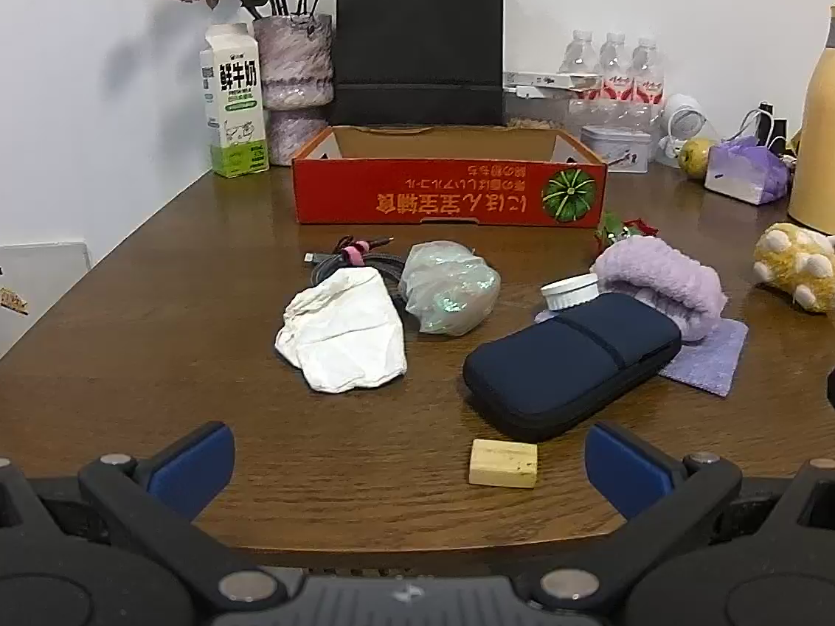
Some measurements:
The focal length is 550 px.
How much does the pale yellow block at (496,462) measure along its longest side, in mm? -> roughly 31 millimeters
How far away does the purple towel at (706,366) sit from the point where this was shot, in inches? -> roughly 12.5 inches
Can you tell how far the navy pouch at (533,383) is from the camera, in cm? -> roughly 28.0 centimeters
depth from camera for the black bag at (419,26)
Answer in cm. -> roughly 75.6 centimeters
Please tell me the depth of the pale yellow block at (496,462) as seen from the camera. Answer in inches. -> roughly 9.6 inches
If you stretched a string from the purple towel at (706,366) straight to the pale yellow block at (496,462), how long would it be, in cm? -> roughly 17.0 centimeters
